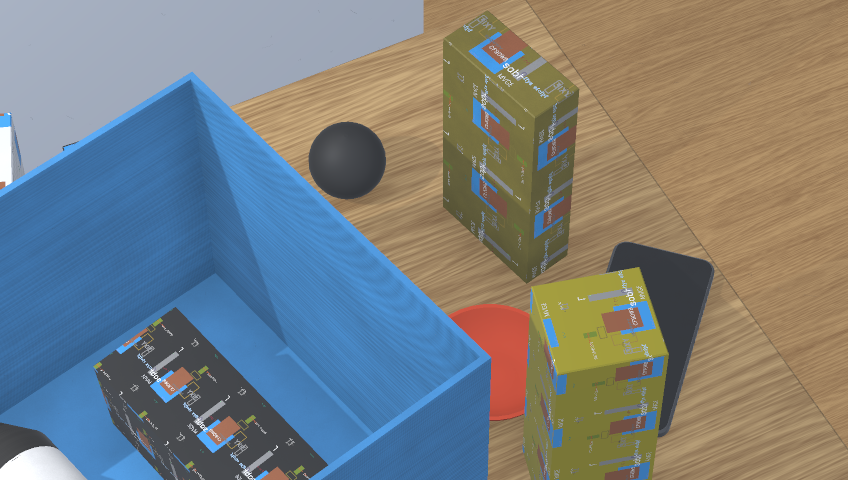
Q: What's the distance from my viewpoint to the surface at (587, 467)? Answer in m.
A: 1.57 m
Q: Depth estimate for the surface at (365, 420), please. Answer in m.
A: 1.67 m
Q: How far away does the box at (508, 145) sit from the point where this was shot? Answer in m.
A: 1.65 m
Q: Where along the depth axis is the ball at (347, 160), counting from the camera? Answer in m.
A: 1.75 m
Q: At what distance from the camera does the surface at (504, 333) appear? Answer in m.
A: 1.71 m
